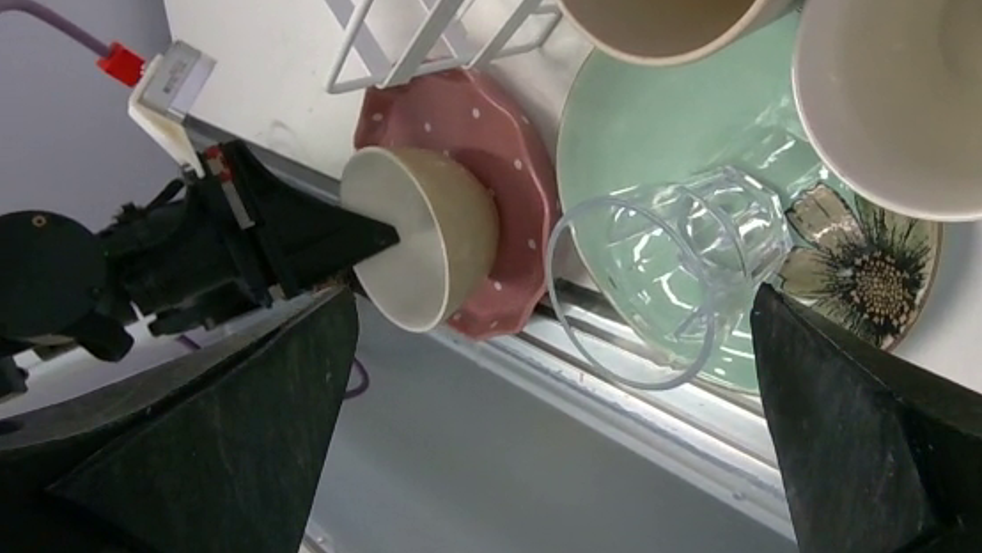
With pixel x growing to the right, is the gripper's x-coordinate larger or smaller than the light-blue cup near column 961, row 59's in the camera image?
Smaller
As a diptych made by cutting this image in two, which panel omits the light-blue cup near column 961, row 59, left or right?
Left
